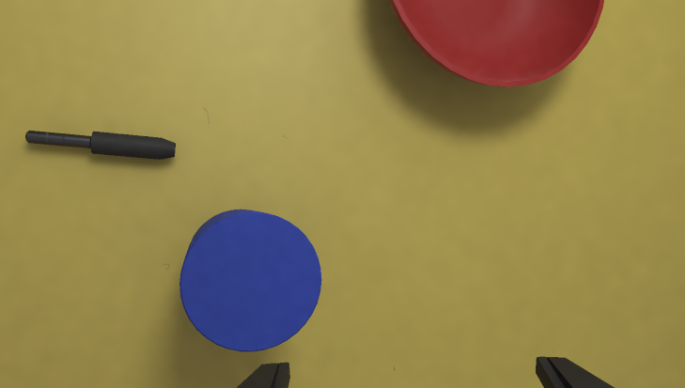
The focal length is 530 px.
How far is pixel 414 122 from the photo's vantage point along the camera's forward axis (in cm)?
32.3

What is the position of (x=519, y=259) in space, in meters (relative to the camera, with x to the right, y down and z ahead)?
(0.115, 0.043, 0.340)

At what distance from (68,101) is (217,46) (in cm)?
8.2

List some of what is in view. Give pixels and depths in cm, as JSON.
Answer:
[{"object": "plug", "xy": [109, 144], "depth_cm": 26.8}, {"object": "cylinder", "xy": [249, 280], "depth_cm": 21.5}]

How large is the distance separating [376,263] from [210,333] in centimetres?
12.8

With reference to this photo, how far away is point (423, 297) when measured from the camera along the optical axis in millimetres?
322

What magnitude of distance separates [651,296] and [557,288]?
7.8 cm

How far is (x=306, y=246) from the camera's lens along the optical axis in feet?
0.727

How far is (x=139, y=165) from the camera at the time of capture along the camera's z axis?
28.2 centimetres

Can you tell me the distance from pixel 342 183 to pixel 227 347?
12.8 centimetres

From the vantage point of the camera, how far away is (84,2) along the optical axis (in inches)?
10.90

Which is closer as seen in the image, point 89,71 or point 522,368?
point 89,71

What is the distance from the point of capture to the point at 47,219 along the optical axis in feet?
0.889

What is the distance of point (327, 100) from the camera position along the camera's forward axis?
309 mm

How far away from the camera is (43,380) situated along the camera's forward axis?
269mm

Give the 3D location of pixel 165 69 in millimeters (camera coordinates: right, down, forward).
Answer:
(-95, -67, 286)

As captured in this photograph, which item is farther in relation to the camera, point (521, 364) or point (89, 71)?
point (521, 364)
